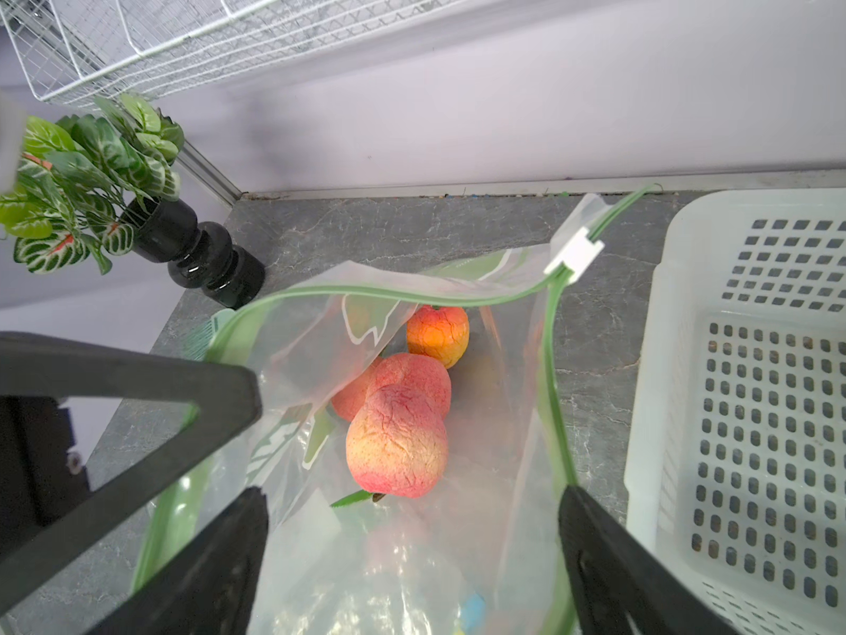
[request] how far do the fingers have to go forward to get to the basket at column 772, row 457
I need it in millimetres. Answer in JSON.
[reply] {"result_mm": 123}
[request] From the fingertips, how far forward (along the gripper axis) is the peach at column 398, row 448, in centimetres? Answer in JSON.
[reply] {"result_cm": 11.1}
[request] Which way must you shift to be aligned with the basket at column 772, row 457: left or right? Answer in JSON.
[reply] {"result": "right"}
